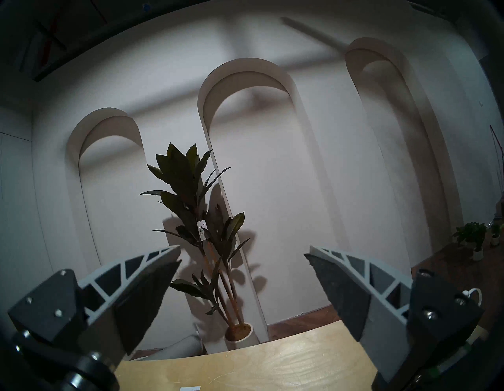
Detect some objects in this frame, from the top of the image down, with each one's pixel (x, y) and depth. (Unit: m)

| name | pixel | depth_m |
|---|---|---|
| green potted plant | [183, 173] | 1.129 |
| white paper piece | [201, 224] | 1.232 |
| white plant pot | [251, 339] | 1.182 |

